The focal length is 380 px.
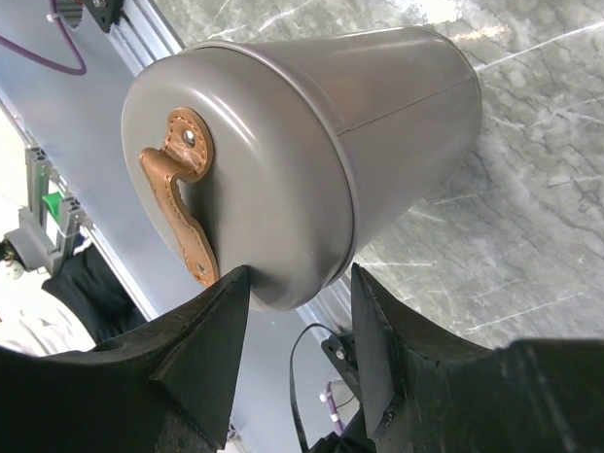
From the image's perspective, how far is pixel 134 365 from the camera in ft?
0.19

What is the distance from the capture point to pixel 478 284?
0.27m

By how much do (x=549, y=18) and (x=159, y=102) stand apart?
0.622 ft

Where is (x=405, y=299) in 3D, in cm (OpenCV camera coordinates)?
(8.7, 6.2, 32.2)

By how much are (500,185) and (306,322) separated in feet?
0.86

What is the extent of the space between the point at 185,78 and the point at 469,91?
0.510 ft

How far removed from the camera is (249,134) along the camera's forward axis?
10.9cm

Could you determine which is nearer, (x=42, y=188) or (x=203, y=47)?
(x=203, y=47)

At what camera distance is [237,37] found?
0.32m

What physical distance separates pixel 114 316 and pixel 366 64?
1.03 metres

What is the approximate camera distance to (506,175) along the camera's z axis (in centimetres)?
22.8

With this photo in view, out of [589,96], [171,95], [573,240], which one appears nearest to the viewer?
[171,95]

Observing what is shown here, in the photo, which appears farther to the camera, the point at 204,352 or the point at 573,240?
the point at 573,240

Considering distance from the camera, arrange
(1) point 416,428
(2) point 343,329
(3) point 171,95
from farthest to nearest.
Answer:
(2) point 343,329 > (3) point 171,95 > (1) point 416,428

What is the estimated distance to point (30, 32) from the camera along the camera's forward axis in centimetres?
57.0

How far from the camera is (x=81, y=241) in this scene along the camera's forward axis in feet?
3.14

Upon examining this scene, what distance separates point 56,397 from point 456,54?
0.23 meters

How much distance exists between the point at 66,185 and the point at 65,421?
84.3 cm

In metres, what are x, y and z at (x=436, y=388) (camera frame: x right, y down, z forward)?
(0.017, 0.020, 0.046)

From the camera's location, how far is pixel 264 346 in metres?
0.52

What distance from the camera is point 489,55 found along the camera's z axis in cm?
20.7

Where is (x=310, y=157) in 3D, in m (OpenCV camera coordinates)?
(0.003, -0.020, 0.113)

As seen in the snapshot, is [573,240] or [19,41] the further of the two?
[19,41]
